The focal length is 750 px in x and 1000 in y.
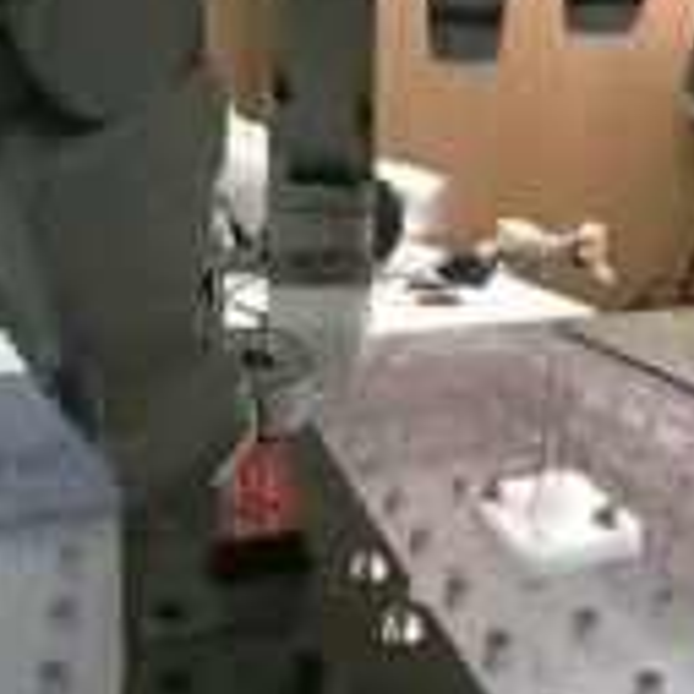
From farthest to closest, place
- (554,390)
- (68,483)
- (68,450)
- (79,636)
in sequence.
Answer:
(554,390), (68,450), (68,483), (79,636)

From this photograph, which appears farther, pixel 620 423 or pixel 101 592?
pixel 620 423

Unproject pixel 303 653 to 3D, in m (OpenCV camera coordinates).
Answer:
(-0.009, 0.049, 0.163)

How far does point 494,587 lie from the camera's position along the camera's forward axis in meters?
0.197

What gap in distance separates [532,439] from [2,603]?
0.185 meters

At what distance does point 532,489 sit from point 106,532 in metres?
0.130

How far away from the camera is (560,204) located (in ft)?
9.608

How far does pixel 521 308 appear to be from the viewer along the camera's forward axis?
0.828 metres

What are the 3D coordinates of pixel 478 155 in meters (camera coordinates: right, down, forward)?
(0.497, -0.545, 2.784)

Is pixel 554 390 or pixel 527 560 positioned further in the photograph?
pixel 554 390

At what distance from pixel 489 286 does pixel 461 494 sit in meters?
0.700

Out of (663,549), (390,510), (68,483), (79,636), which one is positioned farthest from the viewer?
(68,483)

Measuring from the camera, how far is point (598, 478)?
0.255 meters

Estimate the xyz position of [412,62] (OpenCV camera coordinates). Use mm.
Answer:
(237, -769, 2650)

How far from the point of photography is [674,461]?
26.7cm

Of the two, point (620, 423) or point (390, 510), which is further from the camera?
point (620, 423)

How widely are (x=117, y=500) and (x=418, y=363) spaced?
17.6 cm

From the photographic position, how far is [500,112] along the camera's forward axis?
109.76 inches

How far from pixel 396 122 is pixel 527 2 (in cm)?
65.0

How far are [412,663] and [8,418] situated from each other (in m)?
0.231

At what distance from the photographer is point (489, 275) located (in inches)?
37.73

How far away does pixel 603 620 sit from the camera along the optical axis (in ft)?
0.599

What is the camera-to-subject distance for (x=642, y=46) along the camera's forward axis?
116.65 inches
